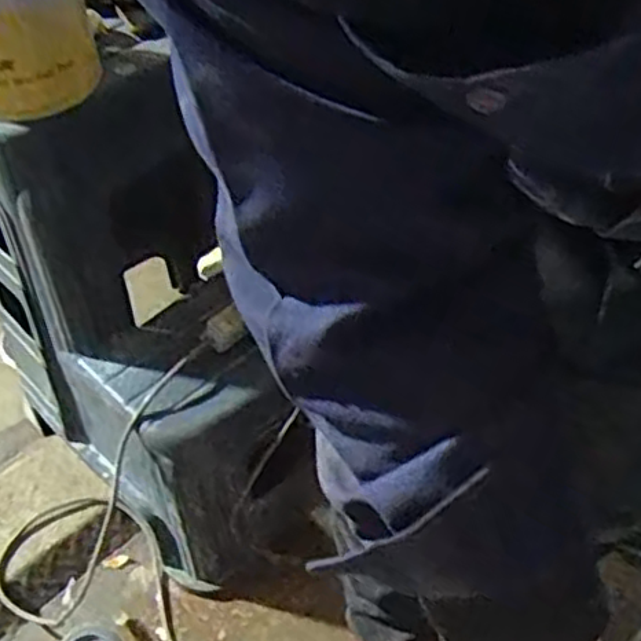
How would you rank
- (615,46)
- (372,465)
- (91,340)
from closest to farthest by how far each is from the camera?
(615,46) < (372,465) < (91,340)

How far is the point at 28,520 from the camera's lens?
1.281 meters

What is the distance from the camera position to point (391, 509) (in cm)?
33.8

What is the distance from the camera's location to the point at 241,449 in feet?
3.591

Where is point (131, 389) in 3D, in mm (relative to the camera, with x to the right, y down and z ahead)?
(-243, 90, 1069)

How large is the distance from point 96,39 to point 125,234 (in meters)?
0.255

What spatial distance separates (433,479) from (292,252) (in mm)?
108

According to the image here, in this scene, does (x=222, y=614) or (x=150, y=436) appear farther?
(x=222, y=614)

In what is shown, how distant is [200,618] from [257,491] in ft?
0.759

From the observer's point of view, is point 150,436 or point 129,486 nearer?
point 150,436

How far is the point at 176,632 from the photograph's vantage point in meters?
1.187

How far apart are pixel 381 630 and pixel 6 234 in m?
0.675

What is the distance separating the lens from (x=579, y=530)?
0.618 meters

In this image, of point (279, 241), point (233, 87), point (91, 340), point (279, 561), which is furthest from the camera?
point (279, 561)

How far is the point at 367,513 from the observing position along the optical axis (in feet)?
1.143

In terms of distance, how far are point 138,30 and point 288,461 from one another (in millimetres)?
588

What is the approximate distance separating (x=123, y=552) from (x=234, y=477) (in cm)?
29.6

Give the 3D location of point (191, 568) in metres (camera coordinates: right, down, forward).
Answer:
(-0.189, 0.365, 1.206)

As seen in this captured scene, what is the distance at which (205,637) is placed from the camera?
3.855ft

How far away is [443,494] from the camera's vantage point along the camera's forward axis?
33.3 centimetres

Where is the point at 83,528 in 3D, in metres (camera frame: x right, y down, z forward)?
(-0.367, 0.323, 1.277)

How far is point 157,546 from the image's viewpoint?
1.213 meters

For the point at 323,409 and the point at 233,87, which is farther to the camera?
the point at 323,409
